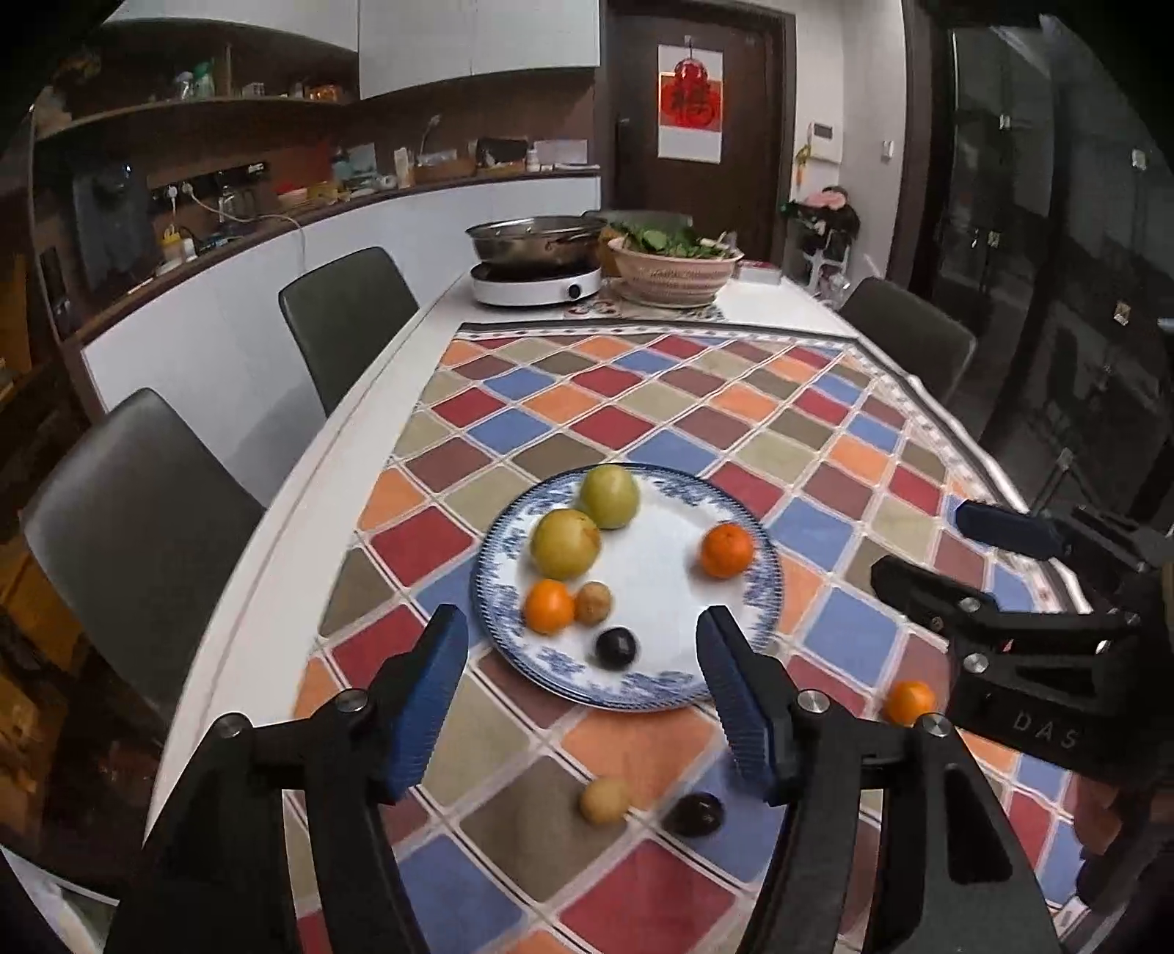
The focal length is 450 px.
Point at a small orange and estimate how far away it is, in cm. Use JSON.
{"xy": [727, 548], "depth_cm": 29.4}
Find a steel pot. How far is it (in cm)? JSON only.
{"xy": [544, 243], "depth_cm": 66.0}
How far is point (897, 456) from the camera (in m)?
0.427
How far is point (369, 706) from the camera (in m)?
0.074
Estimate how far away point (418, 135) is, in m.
1.486
